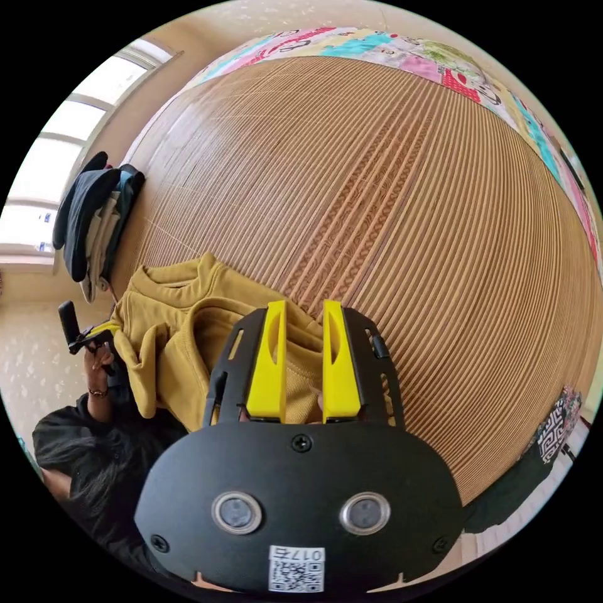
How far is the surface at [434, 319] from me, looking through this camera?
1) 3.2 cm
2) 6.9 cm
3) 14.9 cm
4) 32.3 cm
3) 14.9 cm
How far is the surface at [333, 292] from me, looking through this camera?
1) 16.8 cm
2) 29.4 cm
1) 16.8 cm
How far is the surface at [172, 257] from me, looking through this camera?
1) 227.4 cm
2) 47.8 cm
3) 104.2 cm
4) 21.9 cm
4) 21.9 cm
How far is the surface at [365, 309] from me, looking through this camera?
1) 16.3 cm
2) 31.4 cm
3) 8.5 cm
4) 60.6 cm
1) 16.3 cm
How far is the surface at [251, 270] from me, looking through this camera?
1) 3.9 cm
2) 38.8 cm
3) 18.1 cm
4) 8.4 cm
3) 18.1 cm
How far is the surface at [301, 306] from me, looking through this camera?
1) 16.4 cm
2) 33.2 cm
1) 16.4 cm
